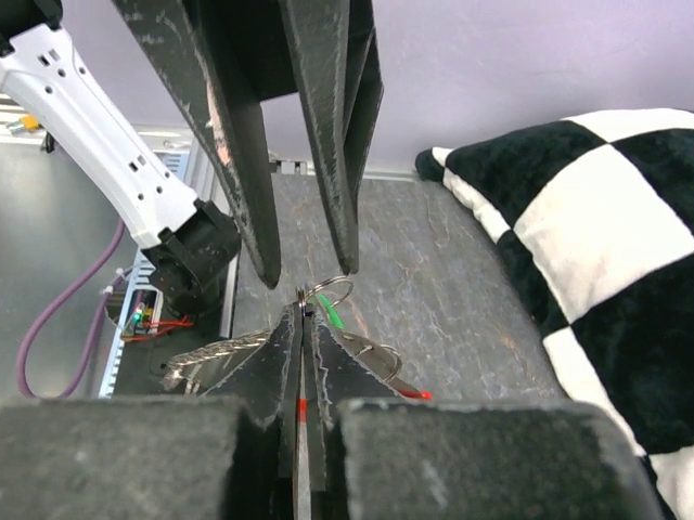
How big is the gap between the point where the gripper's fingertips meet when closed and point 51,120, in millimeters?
333

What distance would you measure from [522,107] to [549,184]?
0.727 feet

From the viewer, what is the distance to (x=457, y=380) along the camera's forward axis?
0.544 m

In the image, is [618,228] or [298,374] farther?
[618,228]

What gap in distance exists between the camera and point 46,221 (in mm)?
581

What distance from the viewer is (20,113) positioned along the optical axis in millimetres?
689

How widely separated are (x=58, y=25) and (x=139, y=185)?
0.461 ft

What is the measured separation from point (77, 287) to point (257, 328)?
220mm

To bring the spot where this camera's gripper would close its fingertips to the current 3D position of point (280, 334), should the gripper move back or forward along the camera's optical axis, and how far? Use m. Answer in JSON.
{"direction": "back", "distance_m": 0.034}

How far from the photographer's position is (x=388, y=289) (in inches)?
23.80

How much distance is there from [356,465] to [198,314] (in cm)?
52.3

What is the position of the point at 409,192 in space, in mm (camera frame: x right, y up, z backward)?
(92, 101, -712)

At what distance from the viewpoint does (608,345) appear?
1.635ft

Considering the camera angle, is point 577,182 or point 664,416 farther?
point 577,182

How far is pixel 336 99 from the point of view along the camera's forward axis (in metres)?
0.125

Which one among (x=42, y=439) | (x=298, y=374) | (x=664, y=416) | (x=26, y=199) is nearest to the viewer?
(x=42, y=439)

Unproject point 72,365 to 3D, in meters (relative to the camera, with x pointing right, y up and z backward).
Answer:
(-0.296, -0.114, -0.479)

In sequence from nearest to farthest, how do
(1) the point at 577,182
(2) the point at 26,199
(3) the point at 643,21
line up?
(1) the point at 577,182 < (2) the point at 26,199 < (3) the point at 643,21

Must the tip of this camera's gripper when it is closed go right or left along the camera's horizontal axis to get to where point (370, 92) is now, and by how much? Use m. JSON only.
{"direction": "right", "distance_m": 0.022}

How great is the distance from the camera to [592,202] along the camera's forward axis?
52.7cm

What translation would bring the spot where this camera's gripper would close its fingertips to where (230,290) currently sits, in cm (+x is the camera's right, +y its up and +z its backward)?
(-13.0, -2.1, -41.6)

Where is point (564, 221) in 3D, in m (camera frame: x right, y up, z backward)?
(0.244, 0.043, -0.549)

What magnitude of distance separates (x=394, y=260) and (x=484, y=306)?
0.127 meters

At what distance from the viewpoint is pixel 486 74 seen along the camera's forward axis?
2.239ft

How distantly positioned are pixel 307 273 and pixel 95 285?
0.846 ft

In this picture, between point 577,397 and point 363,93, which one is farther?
point 577,397

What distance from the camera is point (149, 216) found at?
0.406 m
